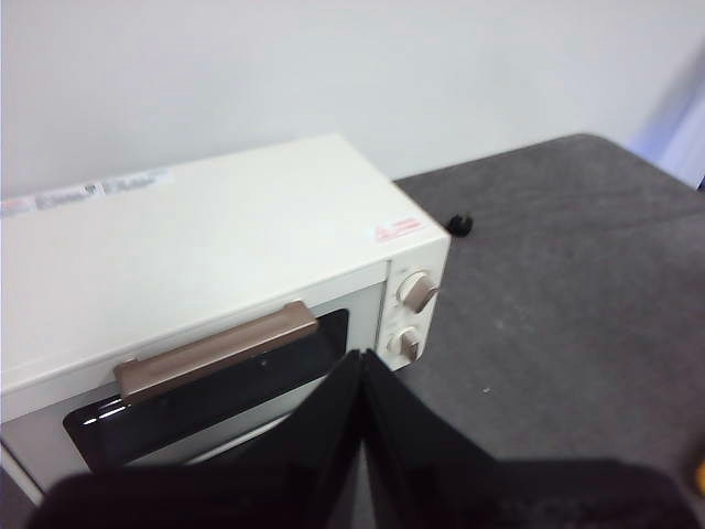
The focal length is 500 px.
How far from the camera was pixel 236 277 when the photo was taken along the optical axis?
0.373 metres

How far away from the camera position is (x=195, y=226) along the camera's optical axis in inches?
16.40

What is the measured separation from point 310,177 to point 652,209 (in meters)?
0.652

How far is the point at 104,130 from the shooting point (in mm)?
590

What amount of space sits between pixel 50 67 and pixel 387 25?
1.350 ft

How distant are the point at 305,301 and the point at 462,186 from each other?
561 mm

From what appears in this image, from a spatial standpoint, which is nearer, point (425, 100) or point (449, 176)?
point (425, 100)

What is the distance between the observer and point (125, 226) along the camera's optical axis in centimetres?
41.1

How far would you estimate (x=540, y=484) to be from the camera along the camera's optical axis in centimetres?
5.3

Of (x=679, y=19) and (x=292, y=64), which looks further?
(x=679, y=19)

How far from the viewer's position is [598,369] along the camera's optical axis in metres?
0.589

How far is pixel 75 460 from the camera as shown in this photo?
364mm

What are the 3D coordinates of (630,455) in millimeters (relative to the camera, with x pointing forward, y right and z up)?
(511, 274, -194)

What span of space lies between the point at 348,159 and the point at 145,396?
0.982 ft

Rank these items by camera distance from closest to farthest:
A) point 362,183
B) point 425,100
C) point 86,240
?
point 86,240, point 362,183, point 425,100

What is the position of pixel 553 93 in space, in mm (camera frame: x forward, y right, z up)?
(937, 359, 321)

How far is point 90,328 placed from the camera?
329 mm

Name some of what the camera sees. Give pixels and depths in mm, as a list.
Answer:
- bar handle (215, 351): 336 mm
- oven (216, 251): 393 mm
